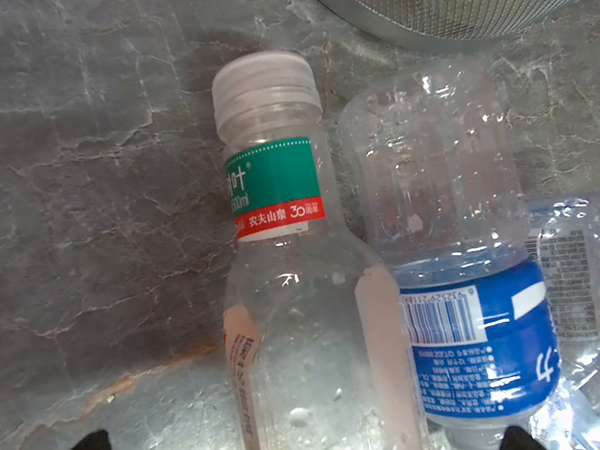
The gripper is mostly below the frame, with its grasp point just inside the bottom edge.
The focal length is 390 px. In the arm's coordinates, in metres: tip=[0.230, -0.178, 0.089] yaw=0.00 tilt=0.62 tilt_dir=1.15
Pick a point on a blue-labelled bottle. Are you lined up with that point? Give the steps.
Blue-labelled bottle: at (423, 127)
Spot straight below the gripper: (278, 406)
Error right in the picture ≈ 0.053 m
Error up in the picture ≈ 0.089 m
Picture right, in the arm's axes = (cos(yaw), sin(yaw)) = (cos(0.00), sin(0.00)) = (1.000, 0.000)
Picture up, in the arm's axes = (-sin(yaw), cos(yaw)) = (0.000, 1.000)
Move = error right × picture right + error up × picture up = 0.053 × (1.000, 0.000) + 0.089 × (0.000, 1.000) = (0.053, 0.089) m
Target = tip + move = (0.230, -0.178) + (0.053, 0.089) = (0.283, -0.089) m
Distance to move = √(0.053² + 0.089²) = 0.104 m
Lined up (within 0.02 m)? 0.104 ≥ 0.02, so no
